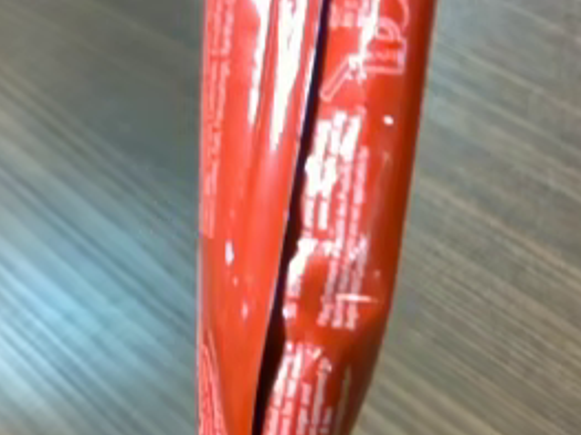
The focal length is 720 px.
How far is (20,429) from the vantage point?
0.851 ft

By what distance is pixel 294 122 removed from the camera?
3.03 inches

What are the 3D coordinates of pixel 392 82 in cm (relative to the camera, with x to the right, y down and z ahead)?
(1.0, -1.4, 7.5)

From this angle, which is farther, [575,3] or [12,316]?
[12,316]

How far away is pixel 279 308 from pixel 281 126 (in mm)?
20

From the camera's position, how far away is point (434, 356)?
0.636 ft

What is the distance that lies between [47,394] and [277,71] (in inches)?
8.35

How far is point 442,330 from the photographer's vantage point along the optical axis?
19.3 centimetres

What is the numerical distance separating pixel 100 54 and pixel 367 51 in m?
0.188

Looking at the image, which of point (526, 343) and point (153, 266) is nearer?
point (526, 343)

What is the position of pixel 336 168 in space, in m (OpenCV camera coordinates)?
(0.005, -0.005, 0.076)

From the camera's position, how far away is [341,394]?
0.260ft

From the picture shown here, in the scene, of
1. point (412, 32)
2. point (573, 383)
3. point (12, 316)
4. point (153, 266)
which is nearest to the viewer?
point (412, 32)

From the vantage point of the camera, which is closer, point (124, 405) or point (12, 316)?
point (124, 405)

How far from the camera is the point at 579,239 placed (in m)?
0.179

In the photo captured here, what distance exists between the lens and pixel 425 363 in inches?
7.68

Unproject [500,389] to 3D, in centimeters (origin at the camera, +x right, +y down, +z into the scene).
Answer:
(5.5, 4.5, 18.6)

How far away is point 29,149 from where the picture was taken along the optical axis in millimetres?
259

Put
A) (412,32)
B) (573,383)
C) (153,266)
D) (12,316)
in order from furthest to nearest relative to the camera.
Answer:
(12,316) → (153,266) → (573,383) → (412,32)

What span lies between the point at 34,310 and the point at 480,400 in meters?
0.161

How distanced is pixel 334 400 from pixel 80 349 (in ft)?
0.617

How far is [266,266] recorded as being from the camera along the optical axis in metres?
0.079
